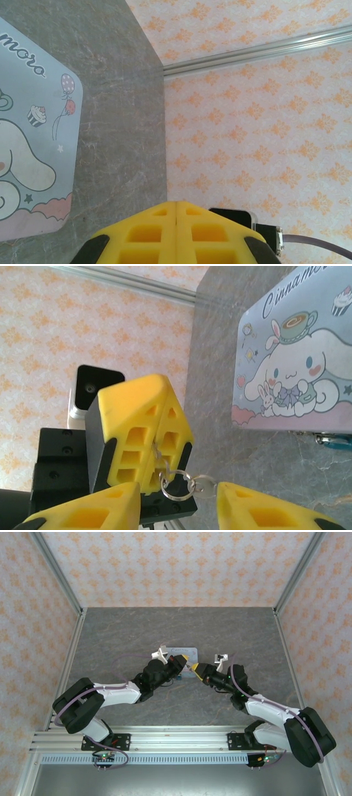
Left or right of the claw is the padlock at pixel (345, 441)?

Right.

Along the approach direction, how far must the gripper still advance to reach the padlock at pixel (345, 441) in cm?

Approx. 7.7cm.

